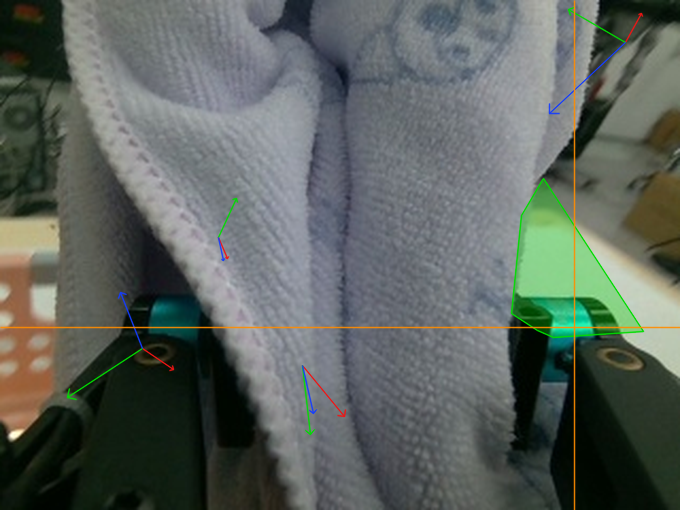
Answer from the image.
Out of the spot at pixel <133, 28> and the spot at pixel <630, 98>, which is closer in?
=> the spot at pixel <133, 28>
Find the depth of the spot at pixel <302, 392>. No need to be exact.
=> 69mm
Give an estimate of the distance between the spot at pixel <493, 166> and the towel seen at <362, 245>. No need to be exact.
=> 24mm
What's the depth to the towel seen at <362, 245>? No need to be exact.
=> 79mm
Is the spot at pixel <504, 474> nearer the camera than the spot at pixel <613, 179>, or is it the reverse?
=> the spot at pixel <504, 474>
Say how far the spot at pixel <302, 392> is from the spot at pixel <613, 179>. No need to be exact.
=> 4468mm
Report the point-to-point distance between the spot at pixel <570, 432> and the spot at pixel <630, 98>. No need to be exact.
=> 4591mm
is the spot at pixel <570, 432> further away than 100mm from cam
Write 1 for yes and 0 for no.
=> 0
